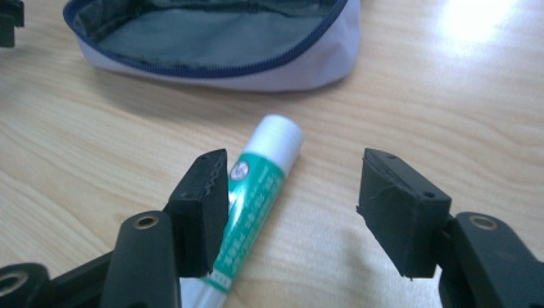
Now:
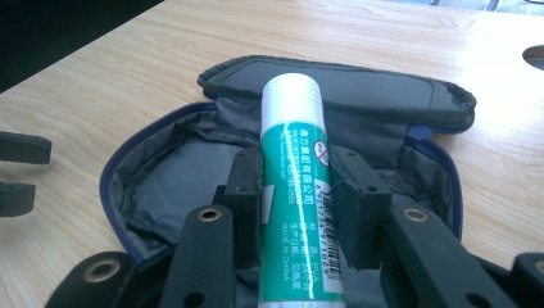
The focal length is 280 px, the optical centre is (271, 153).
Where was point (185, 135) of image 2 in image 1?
[142, 8]
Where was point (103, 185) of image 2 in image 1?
[66, 16]
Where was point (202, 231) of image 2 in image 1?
on the gripper
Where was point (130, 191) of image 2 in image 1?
[94, 40]
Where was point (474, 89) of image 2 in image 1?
out of view
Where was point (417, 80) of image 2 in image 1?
out of view
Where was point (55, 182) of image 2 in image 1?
[24, 59]
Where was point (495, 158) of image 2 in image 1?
out of view
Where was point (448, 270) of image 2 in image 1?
on the gripper
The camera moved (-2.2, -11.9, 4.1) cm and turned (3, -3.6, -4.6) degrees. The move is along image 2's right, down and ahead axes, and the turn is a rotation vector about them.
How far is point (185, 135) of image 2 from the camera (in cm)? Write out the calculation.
In image 1: (142, 8)
Lens distortion: small
With the camera's turn undone = (142, 8) rotated by (-3, 3.6, 4.6) degrees = (176, 21)
Shift in y = 21 - 135 = -114 px
Pixels from centre = 21 - 153 = -132 px
Depth = (focal length * move down - pixels from centre * move ahead) / shift = (280 * (-11.9) - (-132) * 4.1) / (-114) = (-3332 - (-541.2)) / (-114) = -2790.8 / (-114) = 24.5 cm
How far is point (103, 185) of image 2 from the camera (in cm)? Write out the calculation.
In image 1: (66, 16)
Lens distortion: small
With the camera's turn undone = (66, 16) rotated by (-3, 3.6, 4.6) degrees = (106, 25)
Shift in y = 25 - 185 = -160 px
Pixels from centre = 25 - 153 = -128 px
Depth = (focal length * move down - pixels from centre * move ahead) / shift = (280 * (-11.9) - (-128) * 4.1) / (-160) = (-3332 - (-524.8)) / (-160) = -2807.2 / (-160) = 17.5 cm
